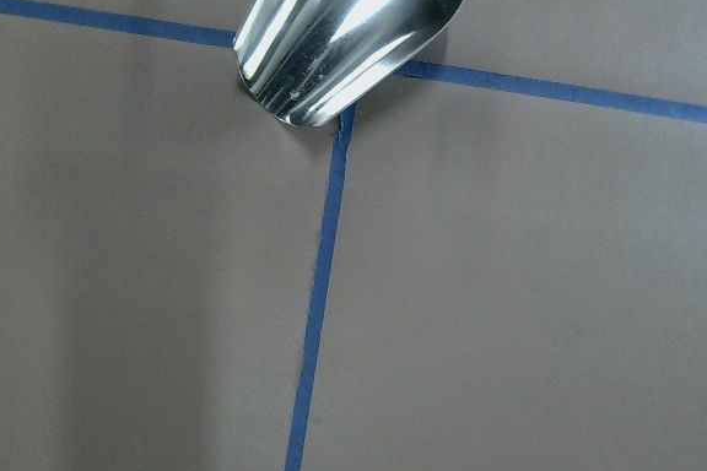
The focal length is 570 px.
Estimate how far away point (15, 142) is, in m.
0.337
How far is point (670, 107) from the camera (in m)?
0.348
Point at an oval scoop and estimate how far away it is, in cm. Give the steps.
Location: (347, 5)
Edge pixels: (239, 30), (441, 30)
Span in pixels = 441 - 239 = 202 px
Real span: about 11.3 cm
Distance = focal length * real span / span in pixels = 570 * 11.3 / 202 = 31.9 cm
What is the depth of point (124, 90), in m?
0.337
